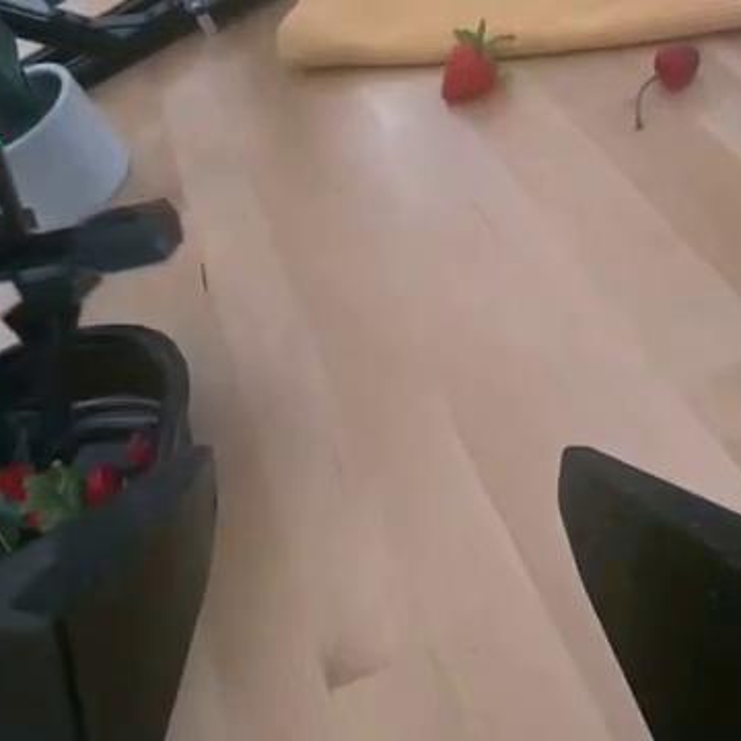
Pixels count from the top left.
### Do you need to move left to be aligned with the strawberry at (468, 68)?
No.

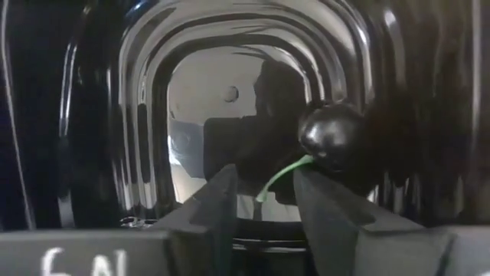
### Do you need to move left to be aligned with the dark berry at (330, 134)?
No.

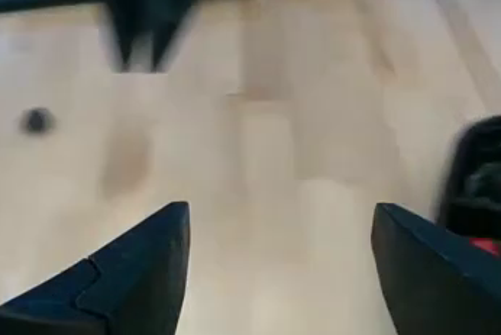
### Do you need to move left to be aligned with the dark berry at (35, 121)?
Yes.

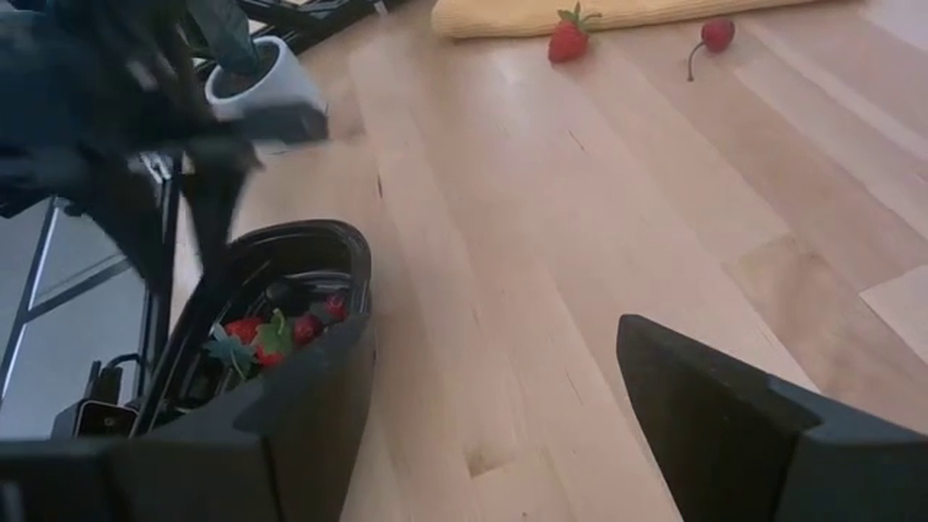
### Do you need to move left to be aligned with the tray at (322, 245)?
Yes.

